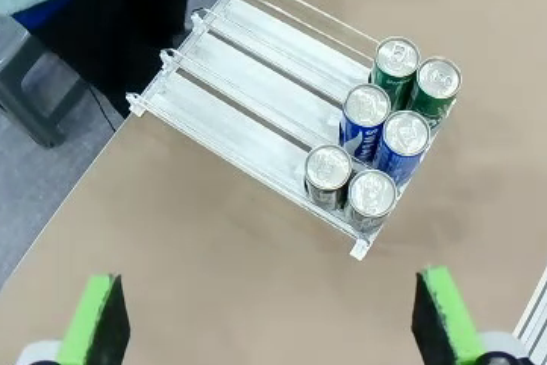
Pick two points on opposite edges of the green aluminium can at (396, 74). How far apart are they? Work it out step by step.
Actual span ≈ 4.8 cm
Edges: (374, 68), (415, 79)
Span in pixels = √((415 − 374)² + (79 − 68)²) = 42 px
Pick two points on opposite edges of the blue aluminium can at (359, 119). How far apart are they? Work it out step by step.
Actual span ≈ 4.4 cm
Edges: (343, 114), (381, 128)
Span in pixels = √((381 − 343)² + (128 − 114)²) = 40 px
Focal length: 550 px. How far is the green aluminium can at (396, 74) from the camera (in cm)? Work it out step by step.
Depth = focal length × actual span ÷ span in pixels = 550 × 4.8 ÷ 42 = 62.9 cm
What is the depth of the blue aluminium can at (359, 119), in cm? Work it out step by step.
Depth = focal length × actual span ÷ span in pixels = 550 × 4.4 ÷ 40 = 60.5 cm
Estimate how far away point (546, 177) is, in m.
0.68
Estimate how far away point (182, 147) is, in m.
0.73
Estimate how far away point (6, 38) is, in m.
1.42
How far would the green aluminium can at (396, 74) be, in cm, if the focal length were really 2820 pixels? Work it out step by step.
Depth = focal length × actual span ÷ span in pixels = 2820 × 4.8 ÷ 42 = 322.3 cm
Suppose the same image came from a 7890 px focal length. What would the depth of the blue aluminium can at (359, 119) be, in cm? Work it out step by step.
Depth = focal length × actual span ÷ span in pixels = 7890 × 4.4 ÷ 40 = 867.9 cm
